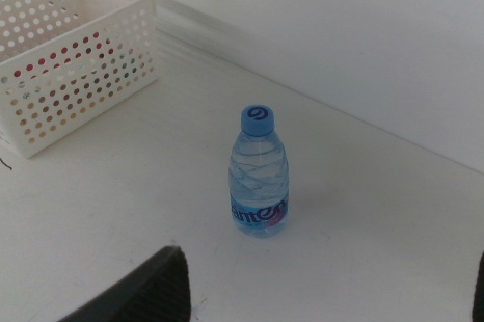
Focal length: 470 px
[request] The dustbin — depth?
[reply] 56.4 cm
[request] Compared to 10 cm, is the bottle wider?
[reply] no
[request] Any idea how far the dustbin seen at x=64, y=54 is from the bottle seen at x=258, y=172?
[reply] 29.3 cm
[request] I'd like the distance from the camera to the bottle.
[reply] 47.0 cm
